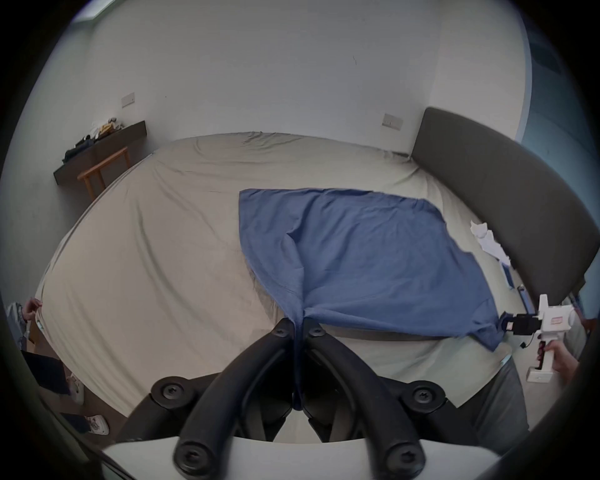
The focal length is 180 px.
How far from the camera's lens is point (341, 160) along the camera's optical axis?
82.6 centimetres

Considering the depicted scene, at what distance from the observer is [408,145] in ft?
3.921

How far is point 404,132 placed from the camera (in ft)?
3.685

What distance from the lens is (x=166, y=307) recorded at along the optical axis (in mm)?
241

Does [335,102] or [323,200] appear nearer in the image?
[323,200]

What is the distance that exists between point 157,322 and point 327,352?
310mm

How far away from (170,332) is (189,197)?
40.6 cm

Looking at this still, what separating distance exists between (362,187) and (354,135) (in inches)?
32.50

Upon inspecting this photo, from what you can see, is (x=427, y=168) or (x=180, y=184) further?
(x=427, y=168)

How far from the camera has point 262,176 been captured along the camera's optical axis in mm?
597

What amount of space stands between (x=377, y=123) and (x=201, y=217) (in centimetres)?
137.1

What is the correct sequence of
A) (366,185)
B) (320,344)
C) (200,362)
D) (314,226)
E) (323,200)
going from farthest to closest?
(366,185) → (323,200) → (314,226) → (200,362) → (320,344)

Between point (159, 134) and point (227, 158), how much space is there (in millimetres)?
990

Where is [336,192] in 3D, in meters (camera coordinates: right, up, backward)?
(0.114, 0.155, -0.548)

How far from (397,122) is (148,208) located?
163.7 centimetres

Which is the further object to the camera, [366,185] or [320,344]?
[366,185]

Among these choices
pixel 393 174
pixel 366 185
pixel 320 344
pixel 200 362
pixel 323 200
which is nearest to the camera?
pixel 320 344

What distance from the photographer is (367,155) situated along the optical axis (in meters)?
0.984

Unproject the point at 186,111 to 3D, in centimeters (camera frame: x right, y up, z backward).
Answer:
(-85.0, 96.7, -90.9)

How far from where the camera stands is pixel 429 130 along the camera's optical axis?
3.089ft

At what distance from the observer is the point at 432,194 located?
718 millimetres

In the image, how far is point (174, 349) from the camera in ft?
0.650

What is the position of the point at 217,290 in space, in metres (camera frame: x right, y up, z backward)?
(-0.146, -0.088, -0.285)
